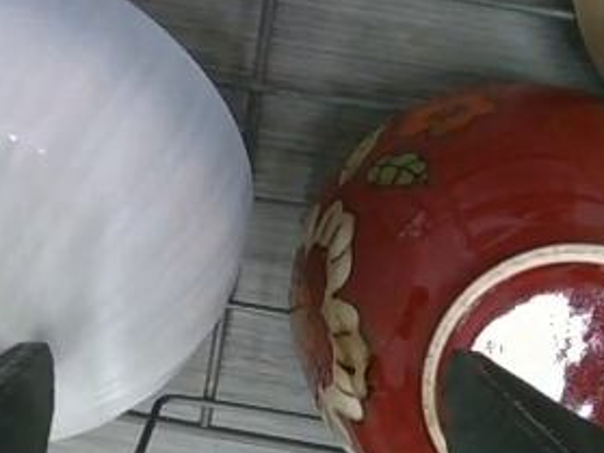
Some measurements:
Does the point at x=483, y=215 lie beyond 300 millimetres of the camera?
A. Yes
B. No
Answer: B
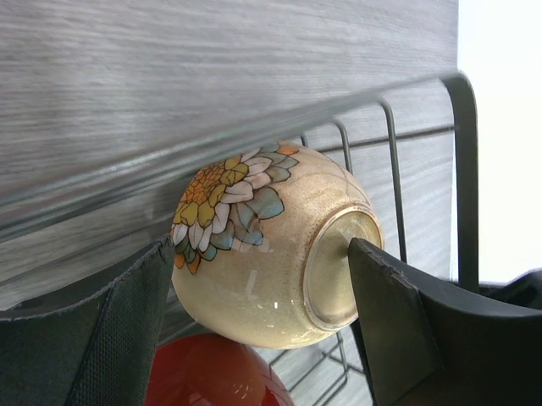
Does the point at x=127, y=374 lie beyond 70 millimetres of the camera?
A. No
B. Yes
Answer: B
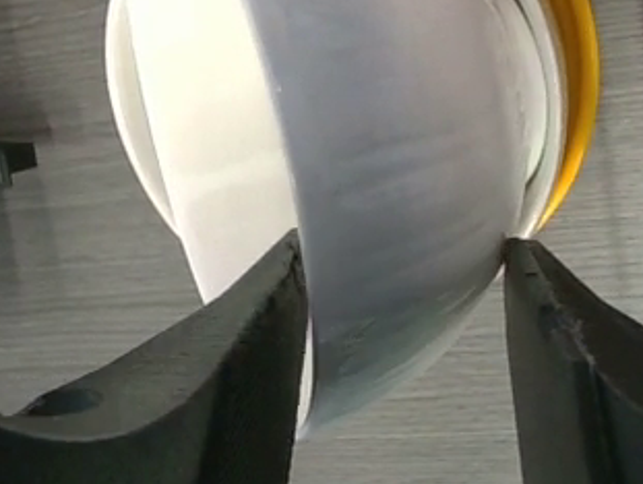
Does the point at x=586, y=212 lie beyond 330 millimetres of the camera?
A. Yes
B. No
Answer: B
